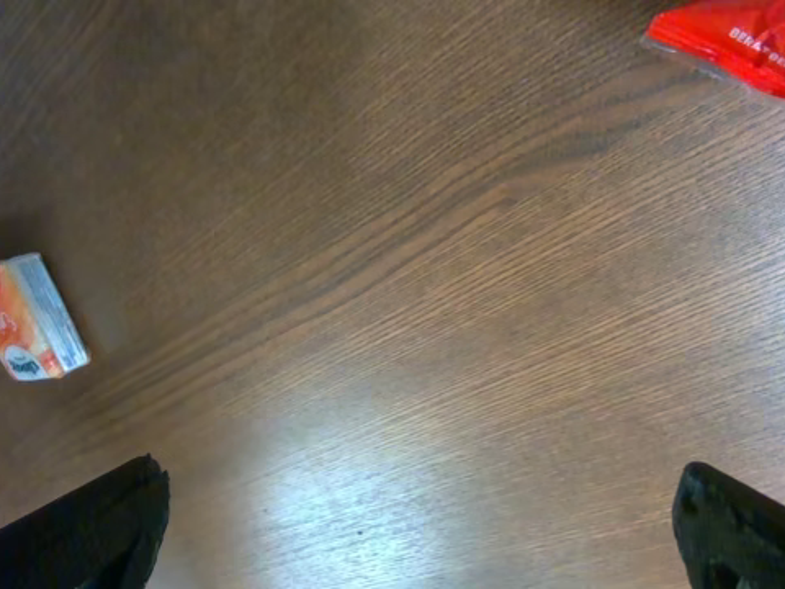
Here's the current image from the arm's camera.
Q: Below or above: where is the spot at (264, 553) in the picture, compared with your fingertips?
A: below
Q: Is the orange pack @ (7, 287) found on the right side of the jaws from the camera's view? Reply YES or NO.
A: NO
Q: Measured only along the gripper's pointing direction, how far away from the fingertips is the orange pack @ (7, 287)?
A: about 20.5 centimetres
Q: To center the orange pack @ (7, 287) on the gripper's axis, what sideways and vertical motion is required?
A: 24.0 centimetres left, then 5.2 centimetres down
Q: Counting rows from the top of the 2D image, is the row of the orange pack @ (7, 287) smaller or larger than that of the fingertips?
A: smaller
